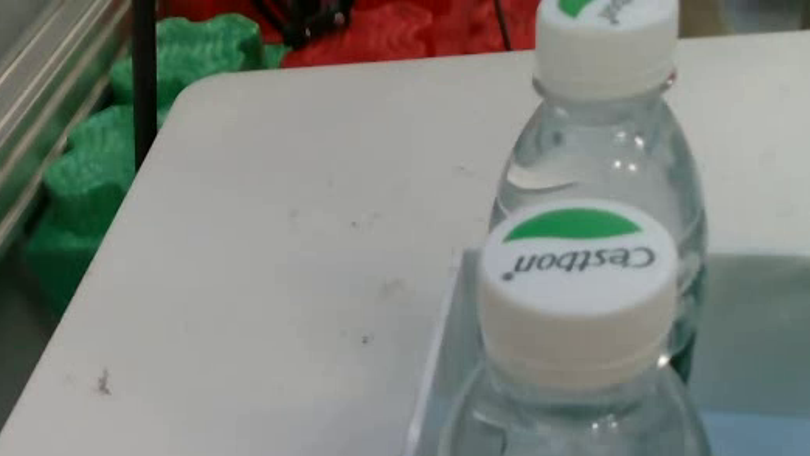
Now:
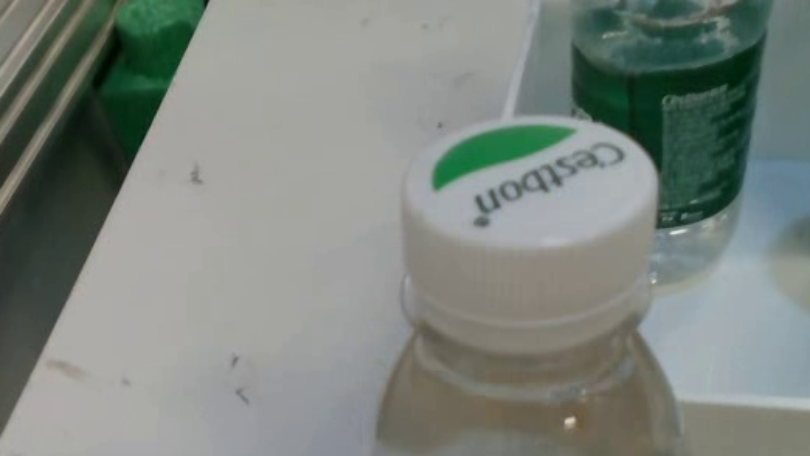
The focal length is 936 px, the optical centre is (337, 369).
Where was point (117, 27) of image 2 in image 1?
[45, 183]
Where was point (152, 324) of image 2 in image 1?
out of view
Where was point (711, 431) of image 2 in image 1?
out of view
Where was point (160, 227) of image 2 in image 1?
[59, 446]
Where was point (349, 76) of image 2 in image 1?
[275, 276]
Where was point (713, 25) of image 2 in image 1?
hidden
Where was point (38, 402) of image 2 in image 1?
out of view
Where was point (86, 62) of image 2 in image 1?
[9, 222]
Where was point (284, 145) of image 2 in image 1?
[202, 352]
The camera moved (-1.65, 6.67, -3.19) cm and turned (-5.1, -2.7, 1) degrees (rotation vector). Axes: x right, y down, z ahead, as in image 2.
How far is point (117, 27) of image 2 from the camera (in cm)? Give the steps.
In image 1: (45, 183)
Lens distortion: small
Without the rotation = (45, 183) rotated by (5.1, 2.7, -1) degrees = (83, 103)
Disparity in y = 103 - 27 = 76 px
Pixels from centre = 103 - 369 = -266 px
Depth = (focal length · move down - pixels from centre · move ahead) / disparity = (936 · 6.67 - (-266) · (-3.19)) / 76 = (6243.12 - 848.54) / 76 = 5394.58 / 76 = 71.0 cm
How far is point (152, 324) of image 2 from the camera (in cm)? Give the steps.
In image 1: out of view, so can't triangulate
Estimated depth ≈ 40.6 cm
